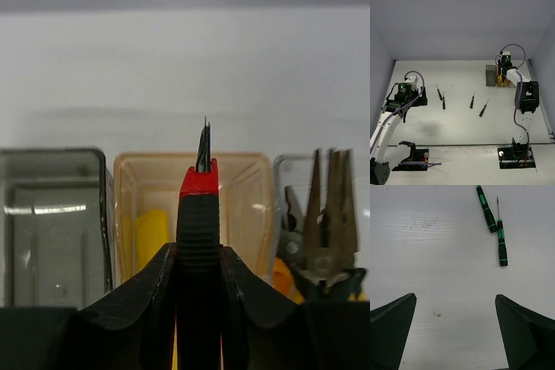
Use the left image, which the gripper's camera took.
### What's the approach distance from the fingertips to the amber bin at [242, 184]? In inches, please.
2.7

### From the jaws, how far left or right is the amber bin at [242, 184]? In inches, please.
1.1 right

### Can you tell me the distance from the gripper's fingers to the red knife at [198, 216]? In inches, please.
1.3

